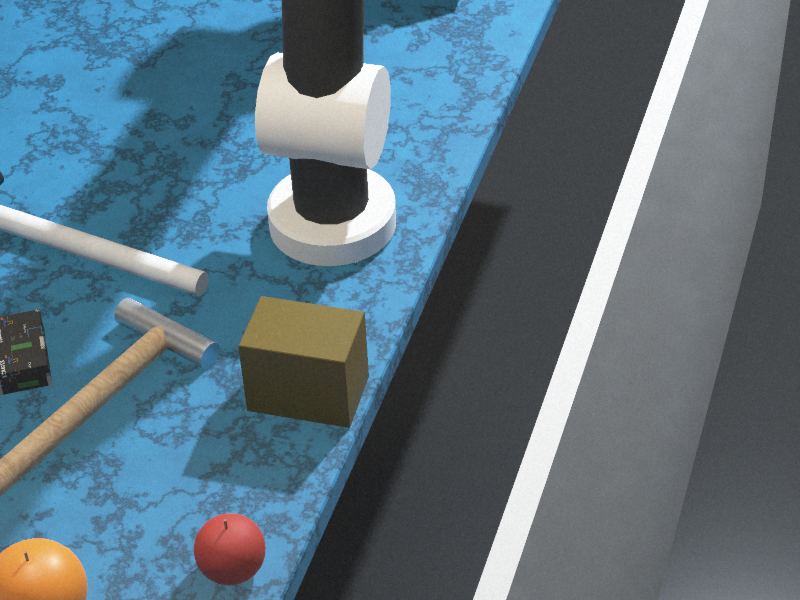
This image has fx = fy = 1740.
Operator: Depth reading at the box at (304,361)? (Unit: m) Return JSON.
Robot: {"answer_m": 1.53}
Operator: Where along the depth axis is the spot at pixel (138,330), counting from the camera? (Unit: m) Return JSON.
Robot: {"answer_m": 1.66}
Operator: What is the depth value of the hammer at (109,383)? (Unit: m) Return JSON.
Robot: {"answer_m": 1.60}
Operator: How far into the scene is the spot at pixel (44,371), counting from the camera? (Unit: m) Return JSON.
Robot: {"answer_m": 1.61}
Operator: Which one is deeper in the image, the spot at pixel (756,207) or the spot at pixel (172,24)? Return JSON.
Robot: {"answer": "spot at pixel (756,207)"}
Operator: The spot at pixel (300,595) closer than 5 m to the lens? Return JSON.
Robot: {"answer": true}
